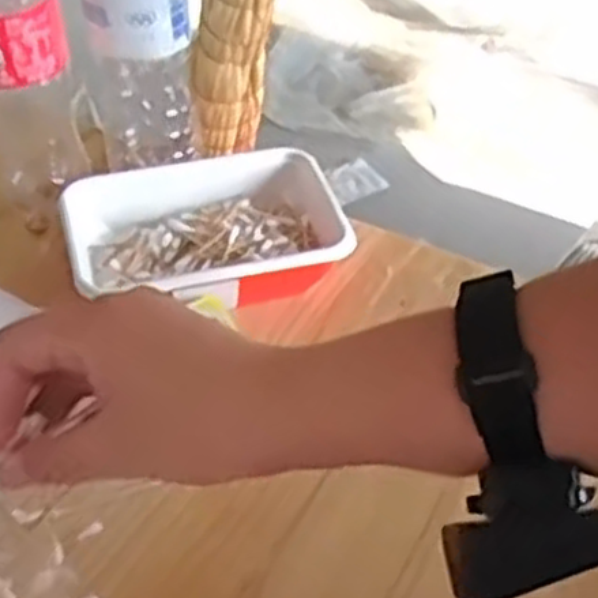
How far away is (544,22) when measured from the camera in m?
1.85

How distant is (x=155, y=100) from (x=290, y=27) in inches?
48.27

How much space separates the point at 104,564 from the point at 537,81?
56.70 inches

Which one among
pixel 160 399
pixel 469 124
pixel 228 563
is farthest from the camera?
pixel 469 124

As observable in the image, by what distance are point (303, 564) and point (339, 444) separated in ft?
0.49

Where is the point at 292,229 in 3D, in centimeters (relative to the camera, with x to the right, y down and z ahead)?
(-0.4, -4.6, 65.5)

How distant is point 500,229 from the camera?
1.58m

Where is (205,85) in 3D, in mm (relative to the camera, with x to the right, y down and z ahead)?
(-61, -141, 666)

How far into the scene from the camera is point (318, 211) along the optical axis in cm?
65.9

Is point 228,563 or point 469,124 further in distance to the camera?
point 469,124

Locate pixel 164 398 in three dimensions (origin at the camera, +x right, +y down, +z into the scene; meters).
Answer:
(-0.052, 0.039, 0.387)

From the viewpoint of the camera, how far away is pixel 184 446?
1.274 feet

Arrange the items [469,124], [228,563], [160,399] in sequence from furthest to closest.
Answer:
[469,124], [228,563], [160,399]

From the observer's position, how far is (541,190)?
156.3cm

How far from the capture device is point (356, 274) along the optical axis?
0.65m

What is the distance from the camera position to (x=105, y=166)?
0.69m

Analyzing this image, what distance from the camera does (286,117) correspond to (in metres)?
1.63

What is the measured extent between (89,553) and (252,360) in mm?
177

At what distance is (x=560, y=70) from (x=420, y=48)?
253mm

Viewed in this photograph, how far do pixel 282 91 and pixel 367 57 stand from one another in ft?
0.70

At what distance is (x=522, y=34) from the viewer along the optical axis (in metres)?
1.82
